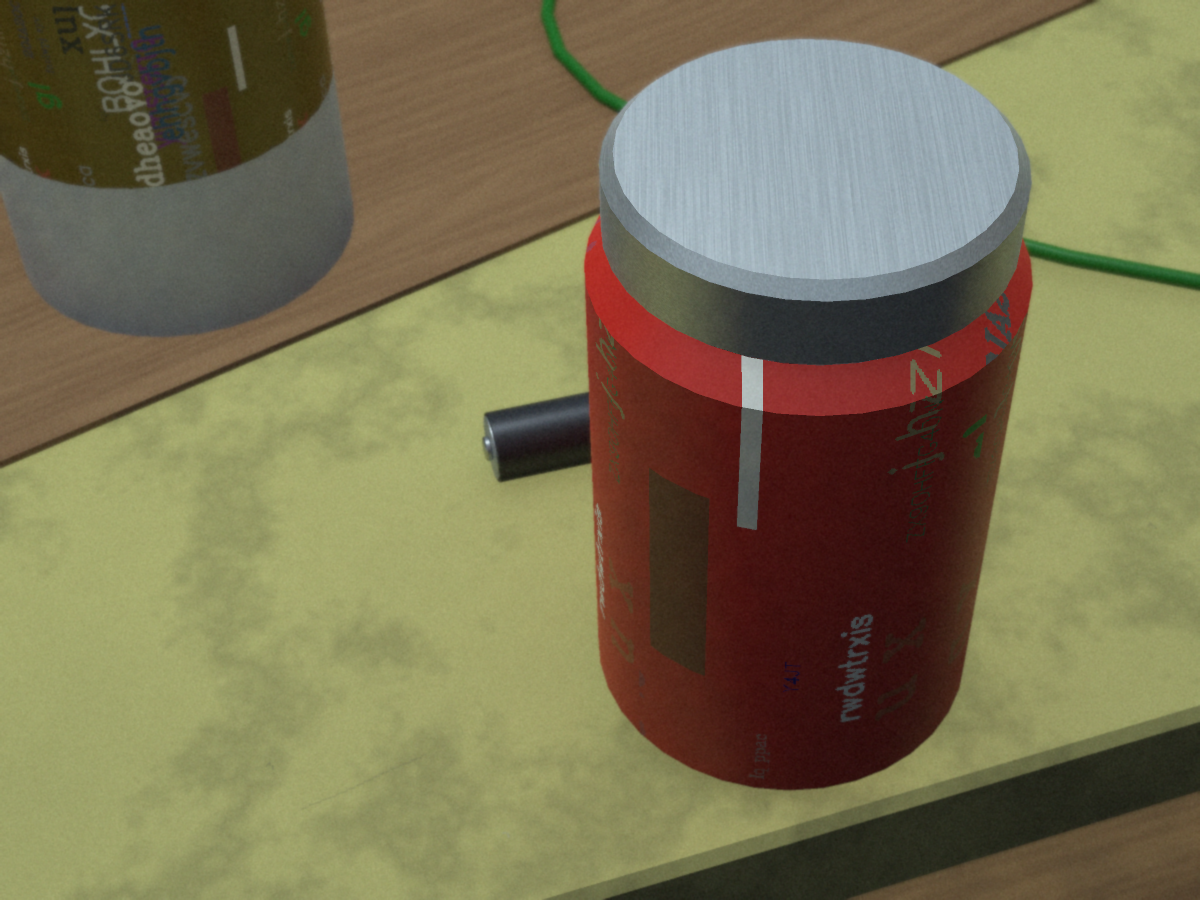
[INFO] further back: pixel (354, 532) or pixel (983, 471): pixel (354, 532)
[INFO] foreground pick, pixel (729, 34) vs the jar @ (799, 401): the jar @ (799, 401)
[INFO] nearest to cam (pixel (827, 423)|pixel (198, 137)): pixel (827, 423)
[INFO] depth of pixel (286, 4): 14.7 inches
[INFO] distance from camera to pixel (172, 25): 14.0 inches
[INFO] 3D distance between the jar @ (799, 401) and pixel (827, 423): 0.2 inches
[INFO] pixel (172, 25) to pixel (198, 137) straight line: 1.0 inches
